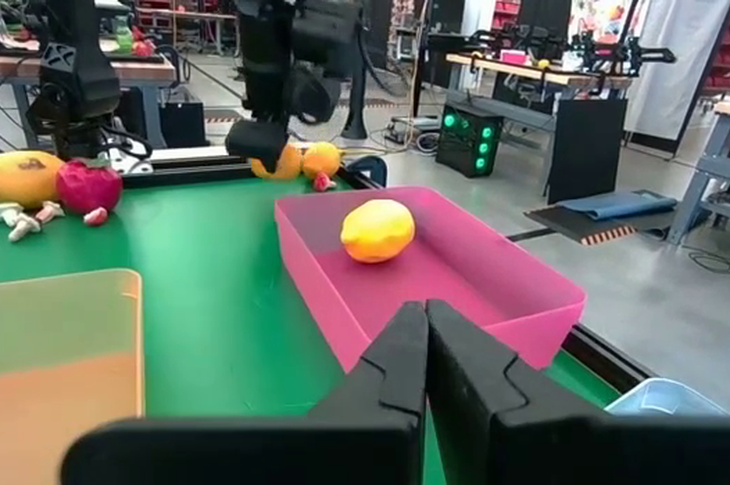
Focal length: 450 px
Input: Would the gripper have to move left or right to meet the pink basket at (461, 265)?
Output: Right
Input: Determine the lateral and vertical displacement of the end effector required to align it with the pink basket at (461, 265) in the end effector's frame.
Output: Right 8.3cm, down 12.8cm
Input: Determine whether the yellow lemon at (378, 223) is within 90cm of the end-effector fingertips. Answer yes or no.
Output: Yes
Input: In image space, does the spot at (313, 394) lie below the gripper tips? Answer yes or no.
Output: Yes
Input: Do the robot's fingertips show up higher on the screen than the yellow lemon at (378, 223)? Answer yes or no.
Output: No
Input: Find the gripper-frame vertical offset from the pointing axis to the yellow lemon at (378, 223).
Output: Down 8.6cm
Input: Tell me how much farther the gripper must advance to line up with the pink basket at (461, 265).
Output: Around 34.0cm
